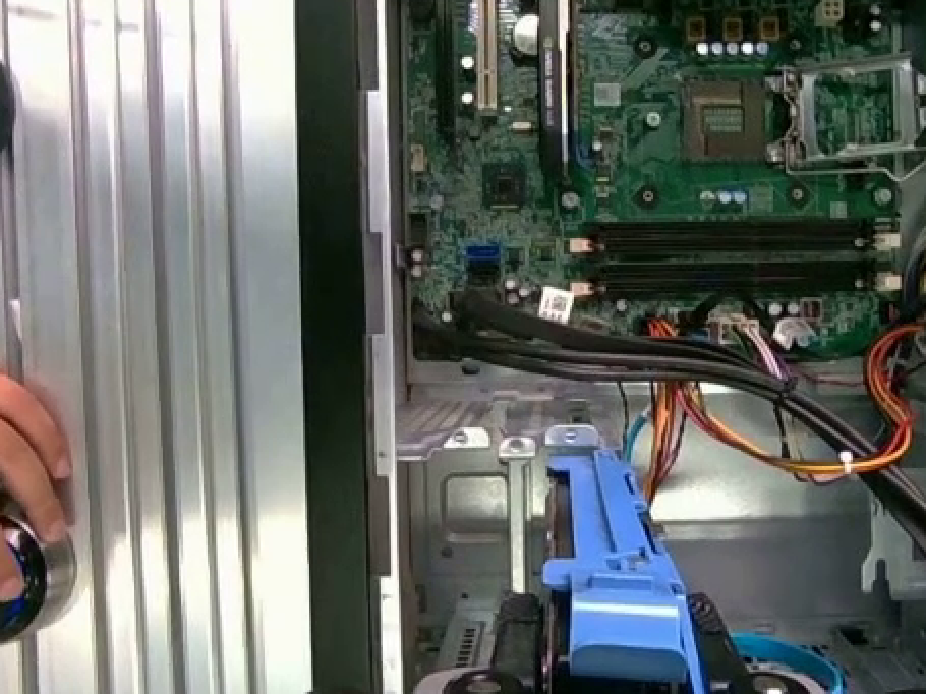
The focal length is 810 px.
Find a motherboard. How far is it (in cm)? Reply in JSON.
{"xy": [664, 114], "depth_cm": 39.9}
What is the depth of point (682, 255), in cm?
39.8
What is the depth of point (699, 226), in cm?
39.6
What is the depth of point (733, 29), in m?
0.395
